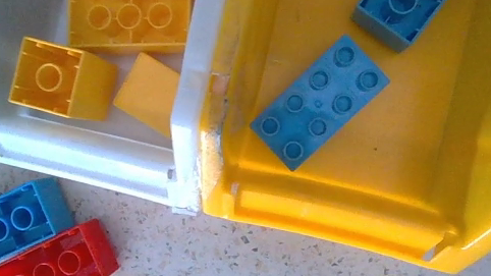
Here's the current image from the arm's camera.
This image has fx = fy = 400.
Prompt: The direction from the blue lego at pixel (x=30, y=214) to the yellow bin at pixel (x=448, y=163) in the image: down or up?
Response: up

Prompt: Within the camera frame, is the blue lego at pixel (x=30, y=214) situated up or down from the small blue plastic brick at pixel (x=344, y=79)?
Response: down

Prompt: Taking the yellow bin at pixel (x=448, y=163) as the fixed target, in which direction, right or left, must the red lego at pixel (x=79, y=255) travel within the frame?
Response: right

